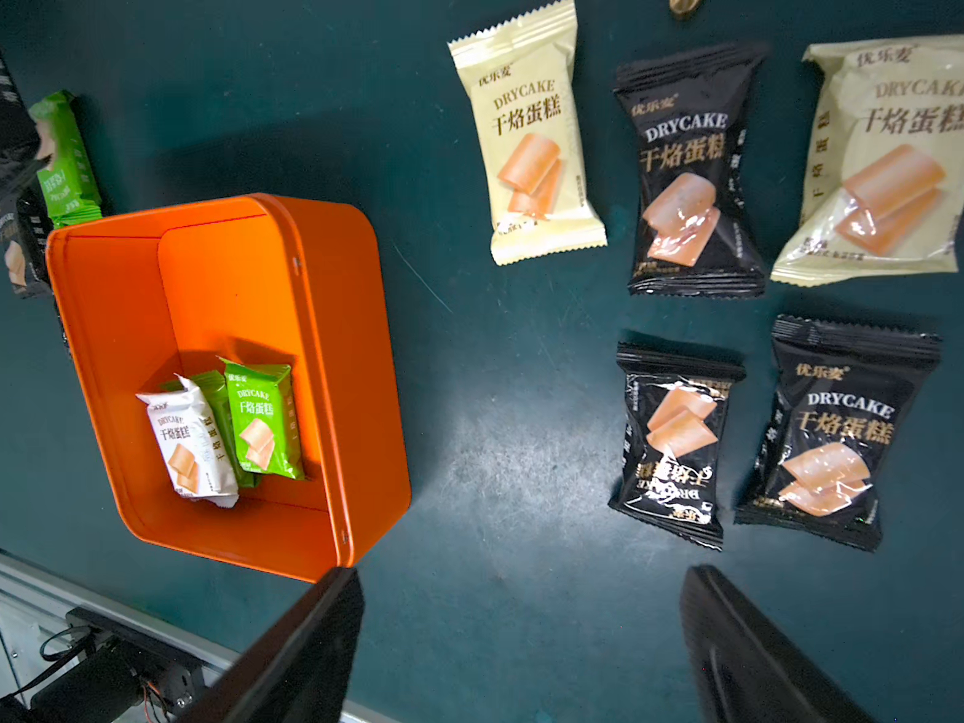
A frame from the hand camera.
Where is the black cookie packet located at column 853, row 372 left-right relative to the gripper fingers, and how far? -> 5.0 inches right
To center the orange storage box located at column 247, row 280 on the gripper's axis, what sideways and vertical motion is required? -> 7.0 inches left / 0.5 inches up
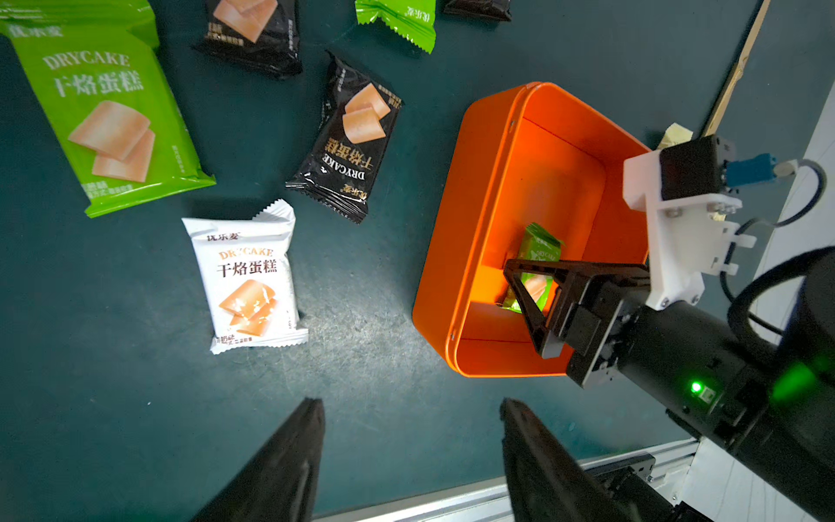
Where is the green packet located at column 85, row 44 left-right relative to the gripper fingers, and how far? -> 5.4 inches left
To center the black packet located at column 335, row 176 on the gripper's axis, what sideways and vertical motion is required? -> 1.8 inches left / 1.9 inches up
